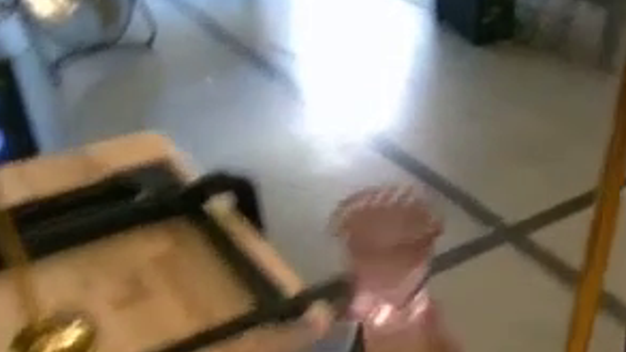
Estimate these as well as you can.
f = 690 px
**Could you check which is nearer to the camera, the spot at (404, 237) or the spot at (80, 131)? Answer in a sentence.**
Pretty sure it's the spot at (404, 237).

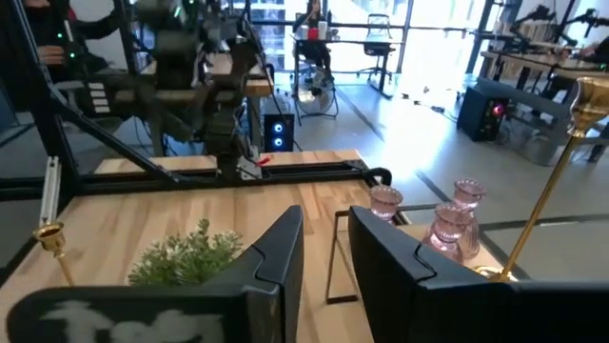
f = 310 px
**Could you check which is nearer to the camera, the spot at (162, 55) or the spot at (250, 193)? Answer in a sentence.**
Pretty sure it's the spot at (162, 55).

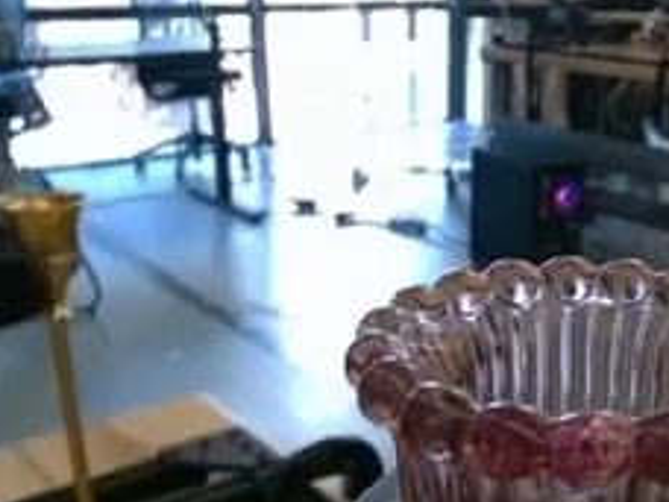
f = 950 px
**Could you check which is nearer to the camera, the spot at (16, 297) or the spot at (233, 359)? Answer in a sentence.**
Pretty sure it's the spot at (16, 297).

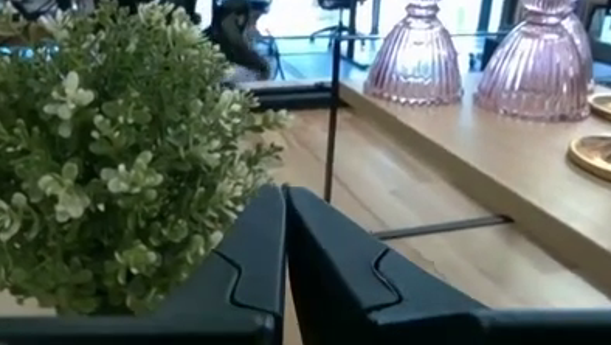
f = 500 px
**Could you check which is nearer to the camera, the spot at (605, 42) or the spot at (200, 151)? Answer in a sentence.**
Pretty sure it's the spot at (200, 151).

